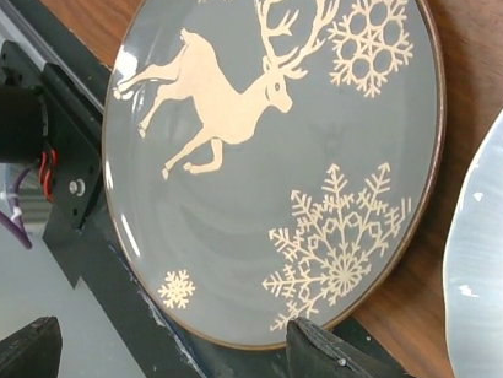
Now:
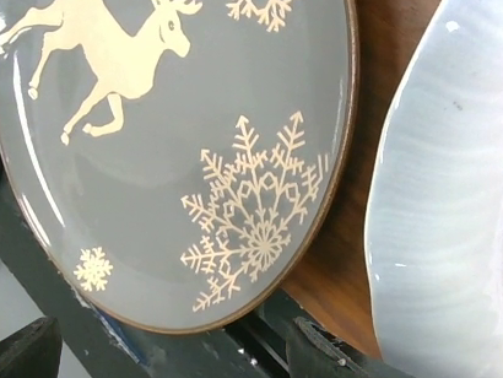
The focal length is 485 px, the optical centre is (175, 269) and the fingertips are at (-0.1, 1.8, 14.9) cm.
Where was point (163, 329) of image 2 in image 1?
[240, 345]
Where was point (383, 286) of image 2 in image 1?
[458, 307]
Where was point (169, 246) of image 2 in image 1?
[252, 272]
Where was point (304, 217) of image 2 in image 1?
[385, 251]
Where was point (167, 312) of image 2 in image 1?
[244, 330]
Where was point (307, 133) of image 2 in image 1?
[392, 180]
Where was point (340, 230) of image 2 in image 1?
[414, 268]
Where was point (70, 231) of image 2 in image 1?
[159, 253]
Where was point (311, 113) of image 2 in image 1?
[397, 165]
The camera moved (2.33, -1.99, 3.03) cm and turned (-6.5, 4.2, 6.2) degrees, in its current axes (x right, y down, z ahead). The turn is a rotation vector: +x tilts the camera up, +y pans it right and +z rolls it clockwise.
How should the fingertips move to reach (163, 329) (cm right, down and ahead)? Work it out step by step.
Same point in image 1: (240, 345)
Lens distortion: small
With the camera's turn undone = (240, 345) rotated by (6.5, -4.2, -6.2) degrees = (208, 284)
Shift in x = 208 - 163 = 45 px
Pixels from centre = 208 - 175 = 33 px
Depth = (focal length * move right - pixels from centre * move ahead) / shift = (485 * 2.33 - 33 * 3.03) / 45 = (1130.05 - 99.99) / 45 = 1030.06 / 45 = 22.9 cm
Right of the camera = (x - centre x) * depth / focal length = (163 - 175) * 22.9 / 485 = -0.6 cm
Down from the camera = (y - centre y) * depth / focal length = (329 - 269) * 22.9 / 485 = 2.8 cm
Offset = (right, down, depth) - fingertips = (-0.6, 2.8, 22.9) - (-0.1, 1.8, 14.9) = (-0.5, 1.0, 8.0) cm
If I closed now, would that point be between the fingertips? no
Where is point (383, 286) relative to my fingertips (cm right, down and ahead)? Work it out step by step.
Same point in image 1: (458, 307)
Lens distortion: small
With the camera's turn undone = (458, 307) rotated by (6.5, -4.2, -6.2) degrees = (412, 224)
Shift in y = 224 - 286 = -62 px
Pixels from centre = 224 - 269 = -45 px
Depth = (focal length * move down - pixels from centre * move ahead) / shift = (485 * (-1.99) - (-45) * 3.03) / (-62) = (-965.15 - (-136.35)) / (-62) = -828.8 / (-62) = 13.4 cm
Right of the camera = (x - centre x) * depth / focal length = (383 - 175) * 13.4 / 485 = 5.7 cm
Down from the camera = (y - centre y) * depth / focal length = (286 - 269) * 13.4 / 485 = 0.5 cm
Offset = (right, down, depth) - fingertips = (5.7, 0.5, 13.4) - (-0.1, 1.8, 14.9) = (5.8, -1.3, -1.5) cm
If I closed now, would that point be between the fingertips? no
